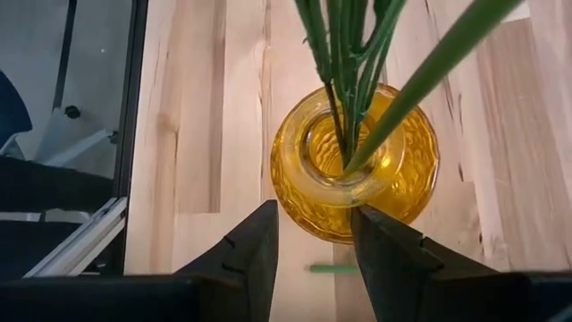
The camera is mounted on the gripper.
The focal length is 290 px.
Q1. Relative to my gripper, is the yellow vase on the left or the right?
A1. right

Q2. Along the approach vector, what's the offset from the TCP to the yellow vase in centimeters? Digits only.
A2. 0.6

